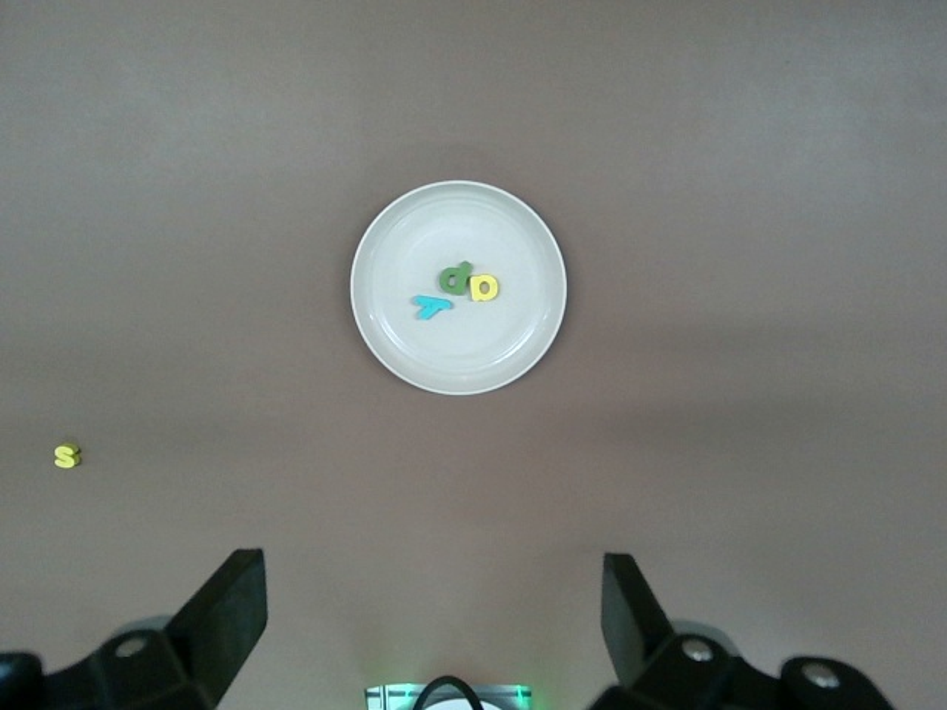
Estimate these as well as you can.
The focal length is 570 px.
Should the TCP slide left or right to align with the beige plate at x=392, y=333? left
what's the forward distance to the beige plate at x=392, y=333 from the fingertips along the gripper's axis 15.6 inches
